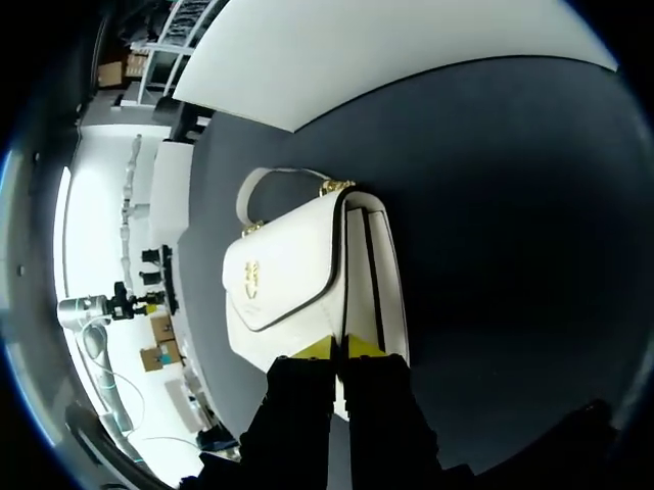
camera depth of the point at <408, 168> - 14.4cm
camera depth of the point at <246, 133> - 30.2cm
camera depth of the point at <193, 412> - 202.7cm
